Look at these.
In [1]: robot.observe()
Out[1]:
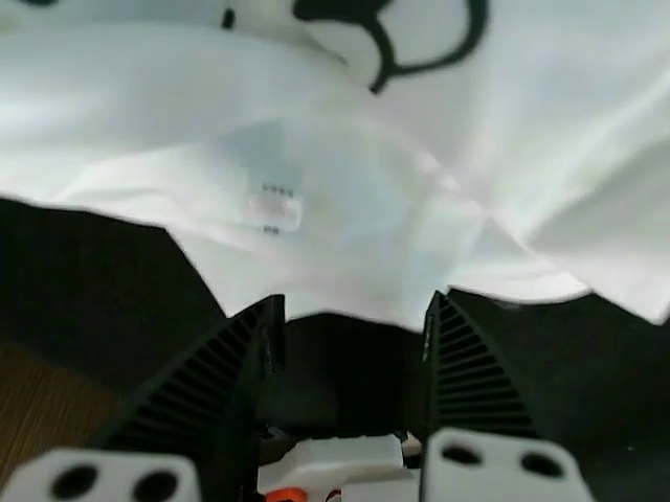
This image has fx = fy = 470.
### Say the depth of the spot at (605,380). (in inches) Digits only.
7.8

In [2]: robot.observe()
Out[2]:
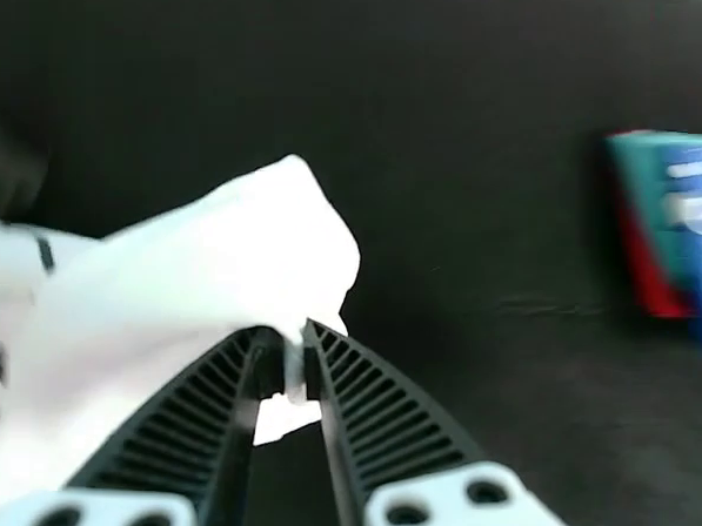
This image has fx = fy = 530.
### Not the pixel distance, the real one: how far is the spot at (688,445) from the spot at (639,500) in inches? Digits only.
1.6

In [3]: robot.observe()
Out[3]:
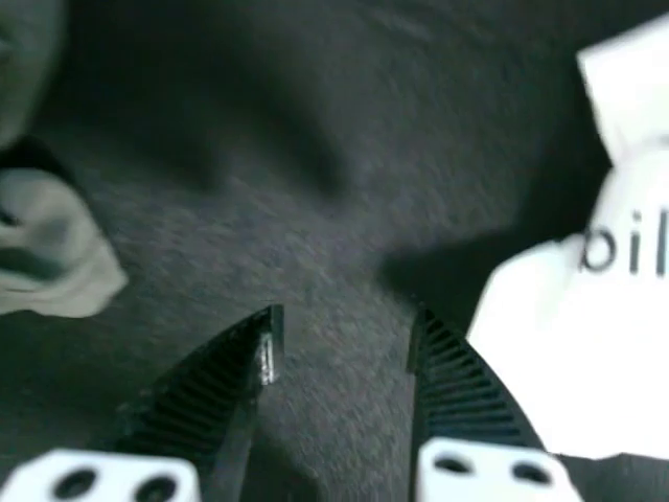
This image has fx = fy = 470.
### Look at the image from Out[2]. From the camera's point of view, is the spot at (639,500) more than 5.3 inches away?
Yes.

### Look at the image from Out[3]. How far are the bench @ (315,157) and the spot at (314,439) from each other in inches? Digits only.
4.8

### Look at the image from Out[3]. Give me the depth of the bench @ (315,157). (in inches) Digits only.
6.8

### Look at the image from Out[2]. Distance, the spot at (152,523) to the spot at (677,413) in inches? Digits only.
12.3

